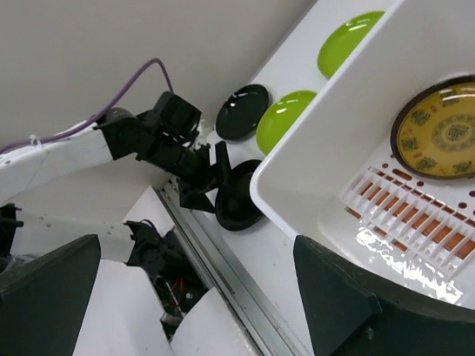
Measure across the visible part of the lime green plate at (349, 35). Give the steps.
Physical size ≈ 13.7 cm
Opposite edges: (319, 69), (366, 13)
Apparent size = √((366 - 319)² + (69 - 13)²) = 73 px
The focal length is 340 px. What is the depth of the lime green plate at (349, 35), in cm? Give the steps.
Depth = focal length · physical size / apparent size = 340 · 13.7 / 73 = 63.8 cm
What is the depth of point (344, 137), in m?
0.483
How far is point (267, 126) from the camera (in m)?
0.716
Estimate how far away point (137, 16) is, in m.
0.723
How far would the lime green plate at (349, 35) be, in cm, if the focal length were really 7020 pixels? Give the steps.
Depth = focal length · physical size / apparent size = 7020 · 13.7 / 73 = 1317.5 cm
